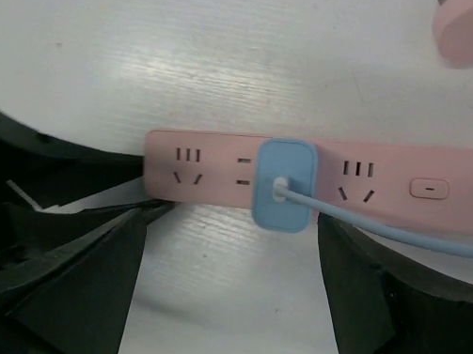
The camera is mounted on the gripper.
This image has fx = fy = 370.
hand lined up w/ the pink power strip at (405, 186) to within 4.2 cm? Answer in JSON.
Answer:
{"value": false}
